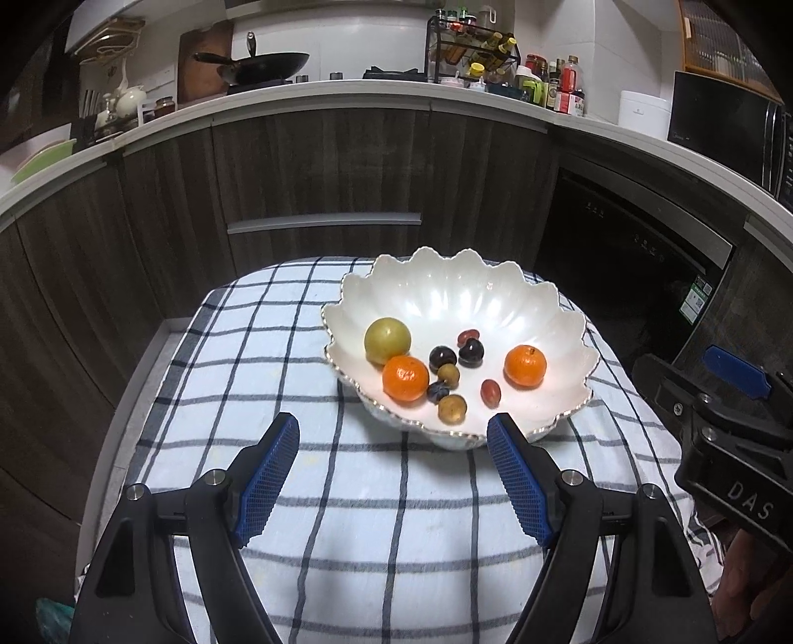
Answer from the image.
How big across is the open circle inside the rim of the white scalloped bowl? about 270 mm
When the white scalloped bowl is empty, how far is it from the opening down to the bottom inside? about 61 mm
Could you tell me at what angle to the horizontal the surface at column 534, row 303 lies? about 55°
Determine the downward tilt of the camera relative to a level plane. about 39°
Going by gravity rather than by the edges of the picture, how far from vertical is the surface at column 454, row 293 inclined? about 44°
